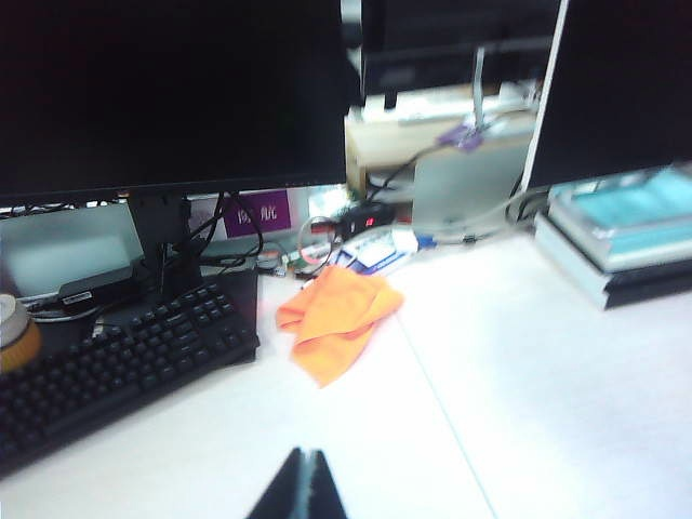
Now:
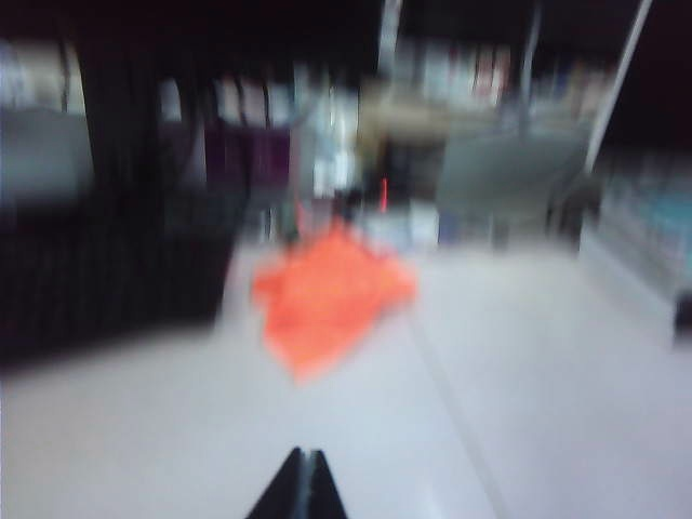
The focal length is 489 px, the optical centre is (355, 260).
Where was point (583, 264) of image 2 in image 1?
[539, 246]
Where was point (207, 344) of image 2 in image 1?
[254, 369]
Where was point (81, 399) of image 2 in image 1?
[179, 425]
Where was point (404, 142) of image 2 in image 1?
[381, 166]
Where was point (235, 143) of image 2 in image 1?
[245, 202]
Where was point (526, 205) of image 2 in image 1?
[488, 203]
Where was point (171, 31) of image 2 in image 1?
[193, 165]
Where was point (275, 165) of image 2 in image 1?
[279, 212]
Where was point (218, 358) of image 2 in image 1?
[264, 379]
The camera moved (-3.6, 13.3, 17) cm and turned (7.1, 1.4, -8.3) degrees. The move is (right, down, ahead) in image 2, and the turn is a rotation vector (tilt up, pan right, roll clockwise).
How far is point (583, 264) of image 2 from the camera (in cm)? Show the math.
Same point in image 1: (539, 246)
Lens distortion: small
With the camera's turn undone = (539, 246) rotated by (-7.1, -1.4, 8.3) degrees = (523, 332)
Parallax in y = 332 - 264 = 68 px
Pixels from centre = 332 - 260 = 72 px
Depth = (focal length × move down - pixels from centre × move ahead) / parallax = (489 × 13.3 - 72 × 17) / 68 = (6503.7 - 1224) / 68 = 5279.7 / 68 = 77.6 cm
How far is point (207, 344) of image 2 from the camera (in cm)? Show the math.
Same point in image 1: (254, 369)
Lens distortion: small
With the camera's turn undone = (254, 369) rotated by (-7.1, -1.4, 8.3) degrees = (218, 418)
Parallax in y = 418 - 344 = 74 px
Pixels from centre = 418 - 260 = 158 px
Depth = (focal length × move down - pixels from centre × move ahead) / parallax = (489 × 13.3 - 158 × 17) / 74 = (6503.7 - 2686) / 74 = 3817.7 / 74 = 51.6 cm
